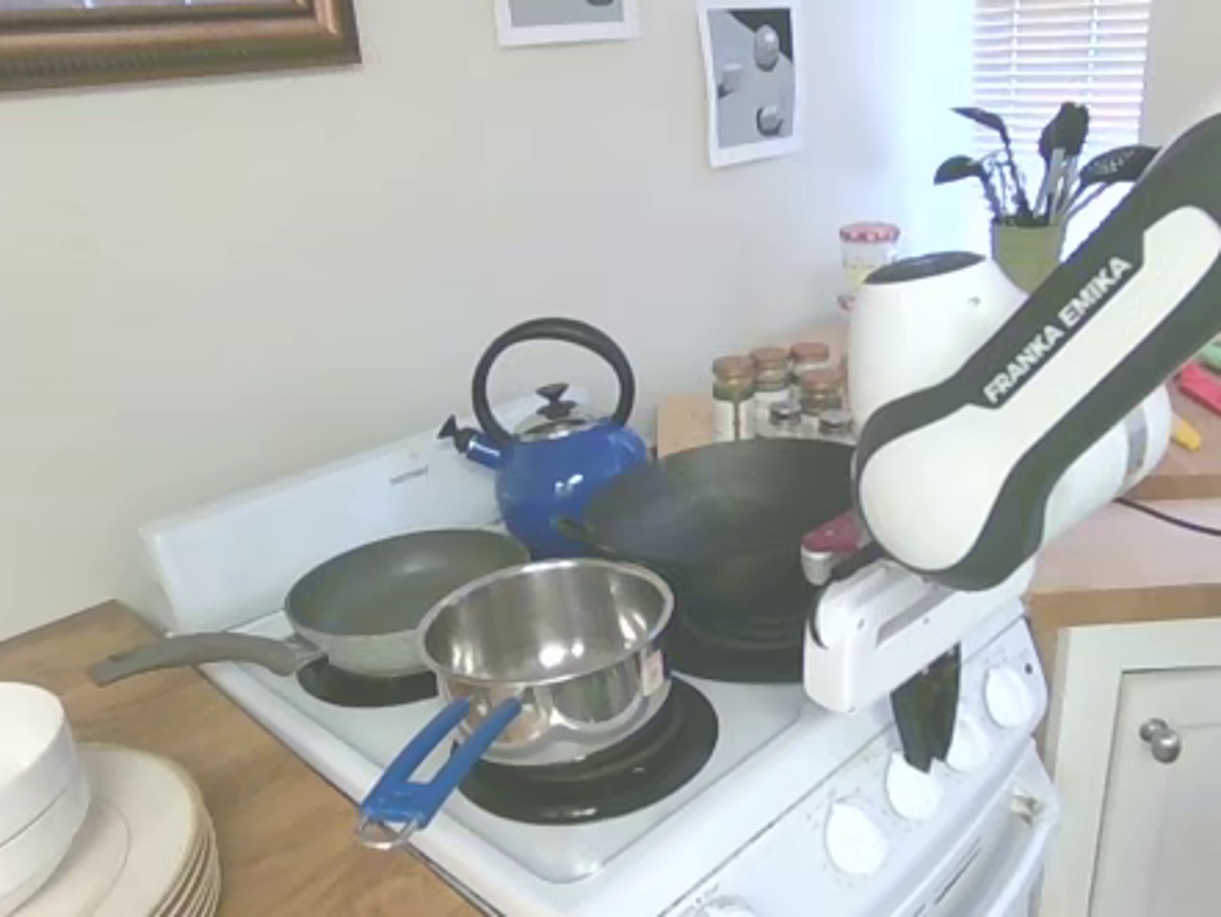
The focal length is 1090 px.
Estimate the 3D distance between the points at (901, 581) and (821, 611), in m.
0.056
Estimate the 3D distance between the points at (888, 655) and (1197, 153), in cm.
35.2
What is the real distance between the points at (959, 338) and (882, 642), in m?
0.187
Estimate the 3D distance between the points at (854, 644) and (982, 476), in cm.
18.4
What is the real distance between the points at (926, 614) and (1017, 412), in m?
0.240
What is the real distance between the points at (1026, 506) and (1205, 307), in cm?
11.4
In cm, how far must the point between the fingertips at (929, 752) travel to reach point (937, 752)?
1.5
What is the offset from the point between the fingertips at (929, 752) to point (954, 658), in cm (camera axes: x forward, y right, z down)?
-3.2, 0.8, -7.0
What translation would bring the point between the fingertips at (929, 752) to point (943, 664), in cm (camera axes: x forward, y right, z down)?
-4.0, -0.1, -6.8
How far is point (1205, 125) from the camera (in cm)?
39.1
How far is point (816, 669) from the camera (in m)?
0.651
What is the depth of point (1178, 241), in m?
0.398
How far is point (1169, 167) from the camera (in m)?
0.396
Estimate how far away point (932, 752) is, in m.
0.733
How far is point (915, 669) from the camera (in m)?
0.693
